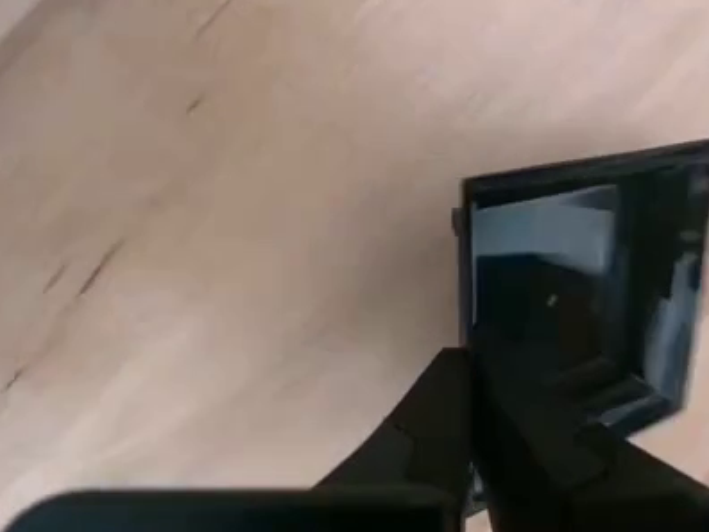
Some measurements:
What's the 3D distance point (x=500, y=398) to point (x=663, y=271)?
6.8 cm
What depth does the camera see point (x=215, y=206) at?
10.4 cm
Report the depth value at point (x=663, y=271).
12.4 cm
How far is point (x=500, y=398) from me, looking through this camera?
8.1 cm
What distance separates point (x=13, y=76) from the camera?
9.2 cm
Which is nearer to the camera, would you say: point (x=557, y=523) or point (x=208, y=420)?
Point (x=557, y=523)
